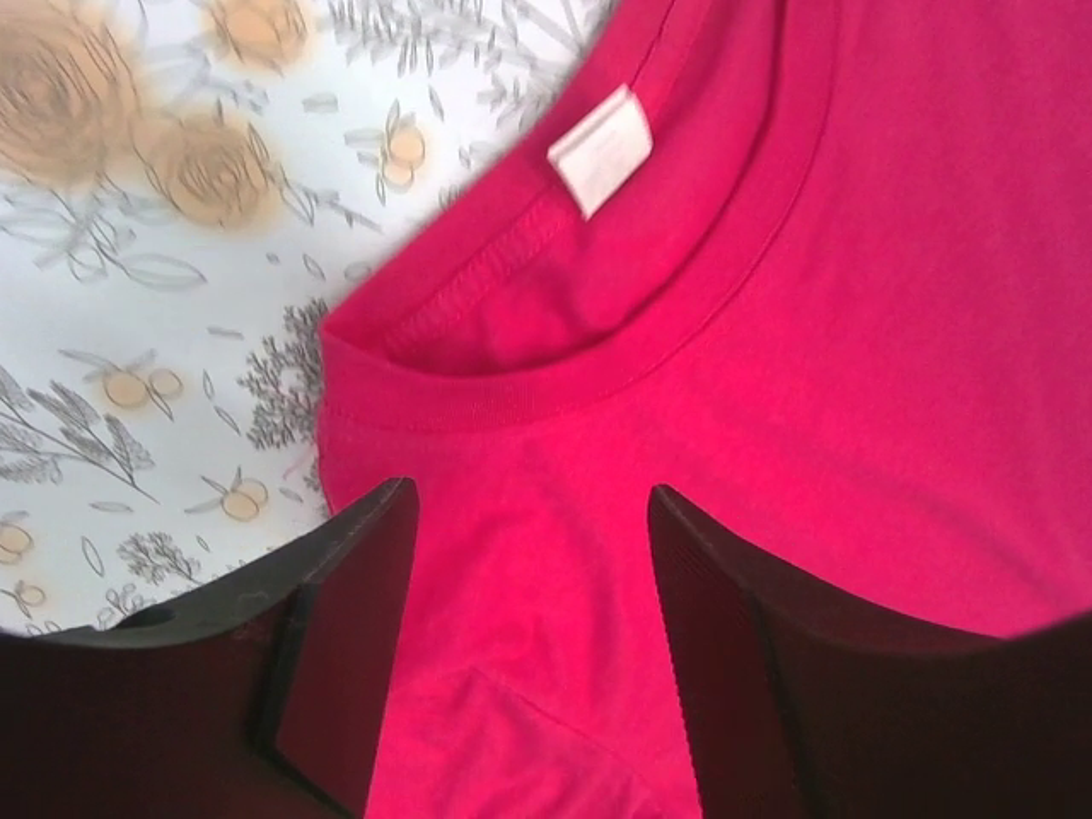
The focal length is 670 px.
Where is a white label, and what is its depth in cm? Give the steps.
Pixel: (608, 144)
Opposite edges: (566, 185), (643, 118)
Size in pixels = √((643 - 566)² + (185 - 118)²) = 102 px
Actual size ≈ 2.9 cm
Distance from the camera = focal length × actual size / size in pixels = 670 × 2.9 / 102 = 19.0 cm
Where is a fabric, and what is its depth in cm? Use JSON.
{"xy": [816, 325], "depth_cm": 22.8}
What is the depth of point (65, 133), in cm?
16.7
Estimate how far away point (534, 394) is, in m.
0.216
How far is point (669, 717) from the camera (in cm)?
27.8
